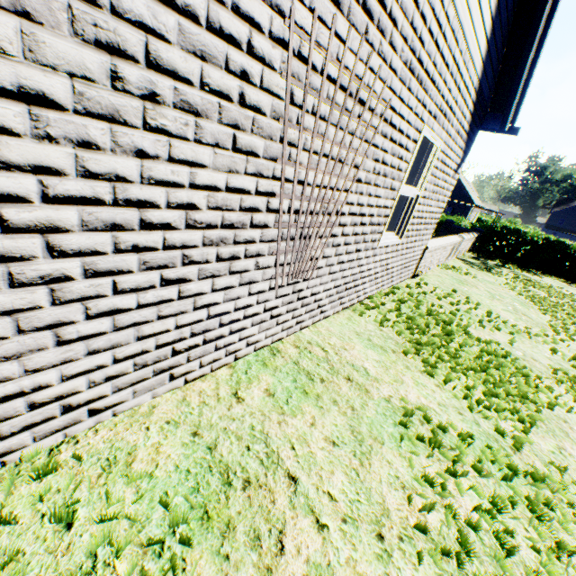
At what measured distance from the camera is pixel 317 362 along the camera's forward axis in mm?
2945

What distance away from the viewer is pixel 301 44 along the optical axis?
1705 mm

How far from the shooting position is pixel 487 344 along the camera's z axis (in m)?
4.44

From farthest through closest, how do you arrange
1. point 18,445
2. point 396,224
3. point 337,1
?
point 396,224 → point 337,1 → point 18,445

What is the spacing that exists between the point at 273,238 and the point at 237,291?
509 millimetres

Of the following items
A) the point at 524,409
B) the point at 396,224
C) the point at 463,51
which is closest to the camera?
the point at 524,409

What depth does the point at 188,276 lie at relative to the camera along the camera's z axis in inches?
72.1

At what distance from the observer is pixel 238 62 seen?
4.82 feet

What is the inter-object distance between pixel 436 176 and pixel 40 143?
5264mm

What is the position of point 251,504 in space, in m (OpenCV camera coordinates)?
(-0.20, 1.16, 1.54)

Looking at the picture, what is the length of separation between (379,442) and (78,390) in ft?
6.64

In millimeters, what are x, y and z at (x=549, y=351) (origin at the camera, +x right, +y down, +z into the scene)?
(4592, 1114, 5059)

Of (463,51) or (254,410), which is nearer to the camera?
(254,410)

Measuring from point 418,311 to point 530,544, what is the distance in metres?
3.16

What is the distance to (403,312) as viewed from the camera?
453 centimetres

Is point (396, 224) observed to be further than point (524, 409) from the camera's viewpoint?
Yes

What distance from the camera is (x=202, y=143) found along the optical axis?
151 centimetres

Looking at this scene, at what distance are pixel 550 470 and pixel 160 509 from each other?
122 inches

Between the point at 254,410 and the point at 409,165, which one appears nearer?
the point at 254,410

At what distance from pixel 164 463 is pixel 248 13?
2394 mm

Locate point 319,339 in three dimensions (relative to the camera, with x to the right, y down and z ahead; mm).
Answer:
(376, 609, 3387)

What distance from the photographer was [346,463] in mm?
1921

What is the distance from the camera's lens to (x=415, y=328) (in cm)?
415
